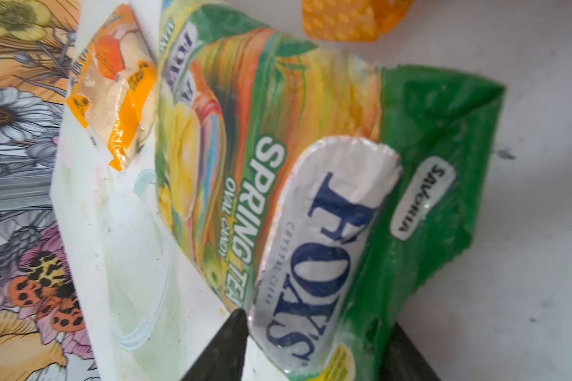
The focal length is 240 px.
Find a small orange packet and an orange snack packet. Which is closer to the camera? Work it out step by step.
Small orange packet: pixel (111, 101), depth: about 17.7 cm
Orange snack packet: pixel (354, 8), depth: about 7.0 cm
Compare the depths: 7.0 < 17.7
Answer: orange snack packet
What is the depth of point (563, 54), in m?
0.059
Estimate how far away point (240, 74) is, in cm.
7.2
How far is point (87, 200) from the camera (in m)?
0.322
